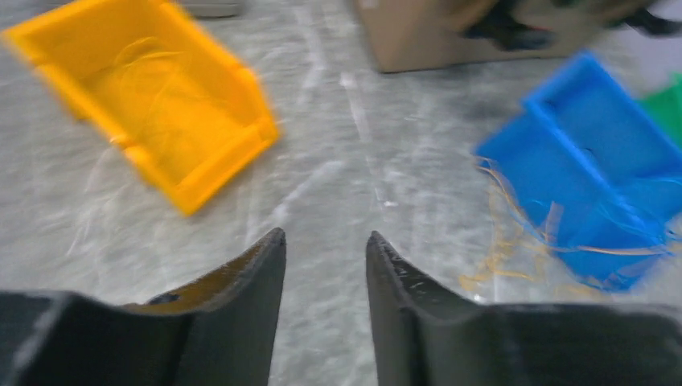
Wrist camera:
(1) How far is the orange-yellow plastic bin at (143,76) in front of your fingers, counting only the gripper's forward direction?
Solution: 23.1 cm
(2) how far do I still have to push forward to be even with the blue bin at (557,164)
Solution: 17.6 cm
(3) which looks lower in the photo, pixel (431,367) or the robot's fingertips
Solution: pixel (431,367)
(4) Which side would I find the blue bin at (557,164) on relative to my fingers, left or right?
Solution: right
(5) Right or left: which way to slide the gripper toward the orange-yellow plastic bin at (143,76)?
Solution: left
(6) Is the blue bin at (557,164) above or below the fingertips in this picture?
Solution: above
